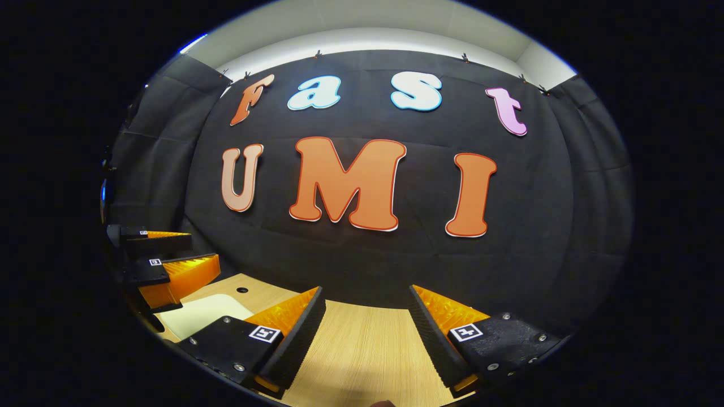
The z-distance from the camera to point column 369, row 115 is 52 cm.
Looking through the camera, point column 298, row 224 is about 58 cm away.
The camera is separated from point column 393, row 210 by 53 cm.
